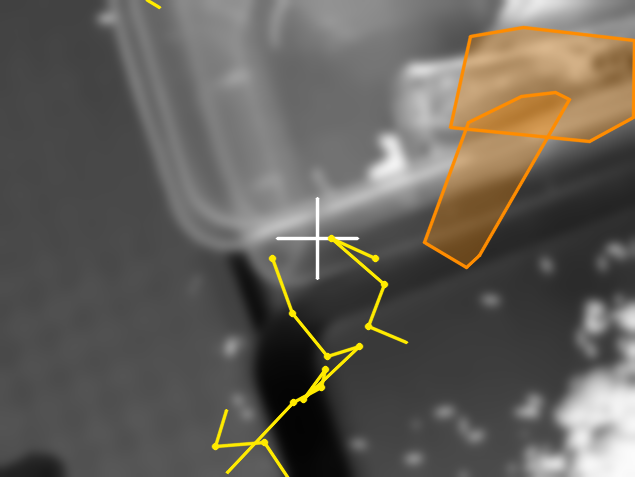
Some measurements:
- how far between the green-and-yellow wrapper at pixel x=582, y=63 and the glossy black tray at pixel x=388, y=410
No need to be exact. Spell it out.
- fifteen centimetres
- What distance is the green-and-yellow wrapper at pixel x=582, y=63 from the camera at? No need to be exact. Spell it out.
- thirty-two centimetres
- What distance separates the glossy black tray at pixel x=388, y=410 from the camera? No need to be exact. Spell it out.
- thirty-six centimetres
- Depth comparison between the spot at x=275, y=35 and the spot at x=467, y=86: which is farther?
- the spot at x=275, y=35
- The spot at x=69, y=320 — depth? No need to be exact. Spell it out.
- forty-one centimetres
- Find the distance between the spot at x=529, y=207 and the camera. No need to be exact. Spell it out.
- thirty-five centimetres
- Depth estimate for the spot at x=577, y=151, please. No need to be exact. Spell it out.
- thirty-three centimetres
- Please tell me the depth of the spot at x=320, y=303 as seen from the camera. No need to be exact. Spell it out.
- thirty-seven centimetres
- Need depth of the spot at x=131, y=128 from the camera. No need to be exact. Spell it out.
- forty centimetres
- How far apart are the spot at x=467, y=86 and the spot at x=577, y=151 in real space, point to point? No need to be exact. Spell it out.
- five centimetres
